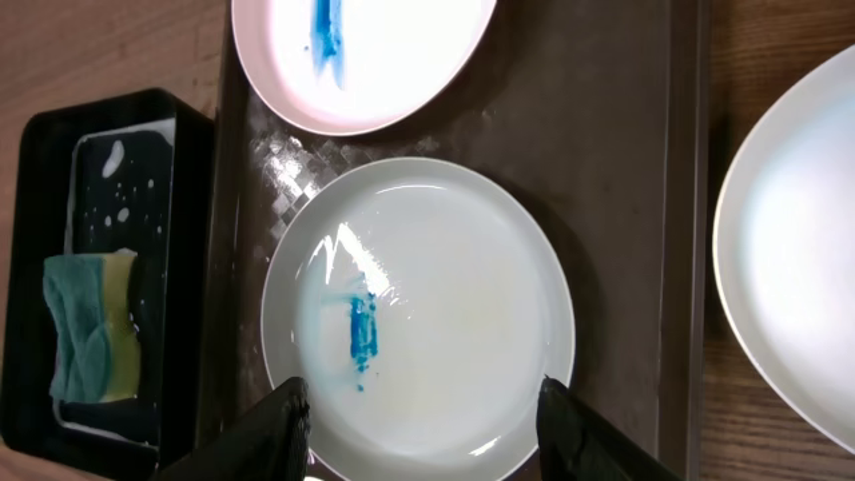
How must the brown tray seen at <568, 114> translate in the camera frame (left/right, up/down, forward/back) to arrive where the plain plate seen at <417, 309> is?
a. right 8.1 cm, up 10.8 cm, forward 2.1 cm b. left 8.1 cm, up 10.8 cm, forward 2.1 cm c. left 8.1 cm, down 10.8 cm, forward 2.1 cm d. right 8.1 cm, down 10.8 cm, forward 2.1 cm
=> c. left 8.1 cm, down 10.8 cm, forward 2.1 cm
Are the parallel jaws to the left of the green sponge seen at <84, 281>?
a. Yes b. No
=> b. No
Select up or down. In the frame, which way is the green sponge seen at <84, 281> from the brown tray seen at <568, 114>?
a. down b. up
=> a. down
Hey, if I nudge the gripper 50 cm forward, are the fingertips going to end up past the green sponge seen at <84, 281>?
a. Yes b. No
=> a. Yes
